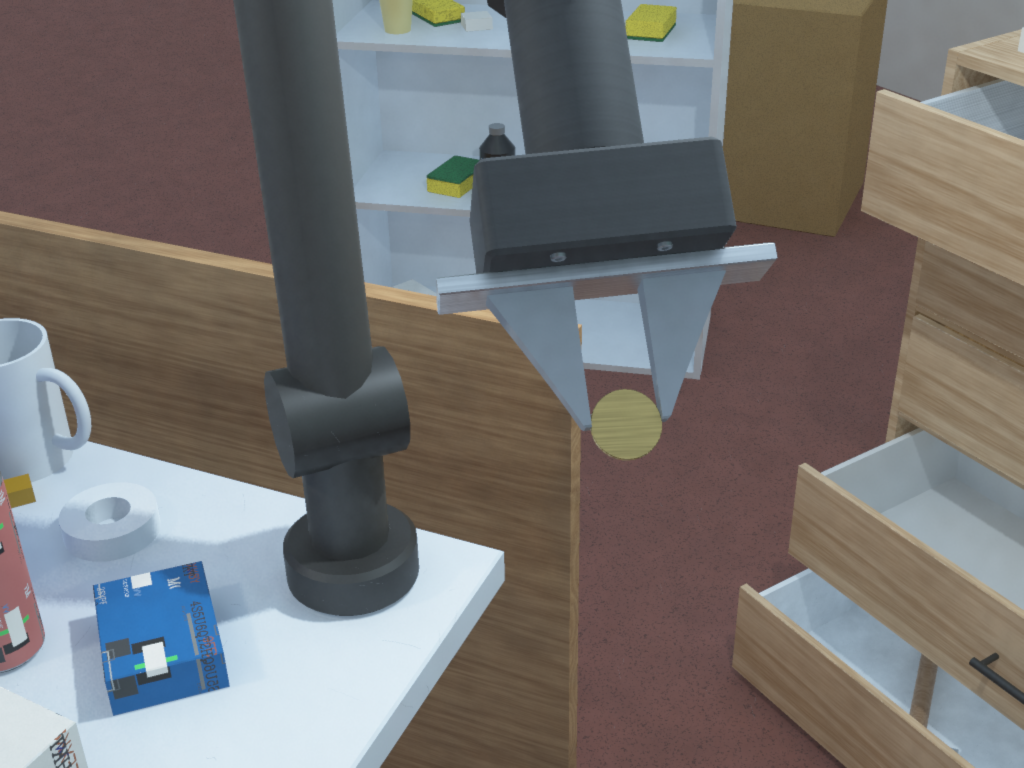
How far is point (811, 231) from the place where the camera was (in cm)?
308.3

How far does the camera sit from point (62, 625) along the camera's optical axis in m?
0.87

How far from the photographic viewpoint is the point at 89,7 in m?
4.80

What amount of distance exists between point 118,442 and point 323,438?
0.47 metres

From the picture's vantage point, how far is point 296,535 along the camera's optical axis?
892mm

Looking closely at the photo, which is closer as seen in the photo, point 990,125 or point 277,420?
point 277,420

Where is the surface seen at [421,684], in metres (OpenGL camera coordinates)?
(-0.057, -0.191, -0.836)

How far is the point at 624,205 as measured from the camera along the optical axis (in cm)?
41.1

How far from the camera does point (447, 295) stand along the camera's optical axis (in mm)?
419

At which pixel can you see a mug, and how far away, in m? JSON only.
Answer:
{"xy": [35, 404], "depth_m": 0.984}

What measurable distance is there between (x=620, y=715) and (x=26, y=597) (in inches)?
44.55

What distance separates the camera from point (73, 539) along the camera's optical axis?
0.92m

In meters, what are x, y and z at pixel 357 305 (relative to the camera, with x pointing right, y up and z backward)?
(-0.093, 0.047, -0.791)

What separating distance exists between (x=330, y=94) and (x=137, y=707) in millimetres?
387

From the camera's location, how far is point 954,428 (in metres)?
1.73

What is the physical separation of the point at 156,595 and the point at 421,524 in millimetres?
295

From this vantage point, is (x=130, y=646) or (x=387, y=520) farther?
(x=387, y=520)

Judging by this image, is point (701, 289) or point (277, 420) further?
point (277, 420)
